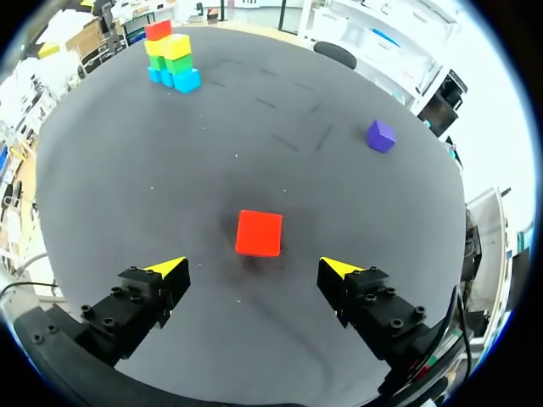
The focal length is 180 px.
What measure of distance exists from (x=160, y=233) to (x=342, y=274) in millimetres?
145

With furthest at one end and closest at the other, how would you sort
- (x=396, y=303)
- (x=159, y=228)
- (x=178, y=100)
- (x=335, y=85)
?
(x=335, y=85) → (x=178, y=100) → (x=159, y=228) → (x=396, y=303)

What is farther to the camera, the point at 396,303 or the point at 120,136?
the point at 120,136

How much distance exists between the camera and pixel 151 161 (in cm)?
16.9

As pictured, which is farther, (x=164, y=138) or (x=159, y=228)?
(x=164, y=138)

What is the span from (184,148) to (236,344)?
197 mm

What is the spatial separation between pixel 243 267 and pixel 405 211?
0.202 meters

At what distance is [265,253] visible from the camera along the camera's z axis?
11.4cm

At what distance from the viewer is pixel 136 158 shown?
17.0 centimetres

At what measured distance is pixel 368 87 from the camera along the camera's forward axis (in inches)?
10.94

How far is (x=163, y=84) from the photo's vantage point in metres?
0.230

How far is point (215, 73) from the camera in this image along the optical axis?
0.800ft

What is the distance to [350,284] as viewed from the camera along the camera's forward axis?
6.5 centimetres

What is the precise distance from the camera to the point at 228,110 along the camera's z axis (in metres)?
0.205

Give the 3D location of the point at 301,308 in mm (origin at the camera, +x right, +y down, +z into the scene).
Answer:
(34, 92, 127)

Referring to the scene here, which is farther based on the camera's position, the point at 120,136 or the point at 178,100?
the point at 178,100

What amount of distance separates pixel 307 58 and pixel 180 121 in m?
0.315

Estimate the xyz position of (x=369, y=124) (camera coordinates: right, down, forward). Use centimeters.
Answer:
(16.8, -11.4, 22.3)

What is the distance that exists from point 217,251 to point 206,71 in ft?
0.957

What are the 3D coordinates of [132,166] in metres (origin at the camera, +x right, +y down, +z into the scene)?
(-0.146, -0.036, 0.166)

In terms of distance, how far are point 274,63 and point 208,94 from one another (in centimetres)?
15.9

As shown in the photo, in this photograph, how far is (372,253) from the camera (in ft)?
0.485

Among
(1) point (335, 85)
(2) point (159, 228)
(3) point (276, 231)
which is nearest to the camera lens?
(3) point (276, 231)
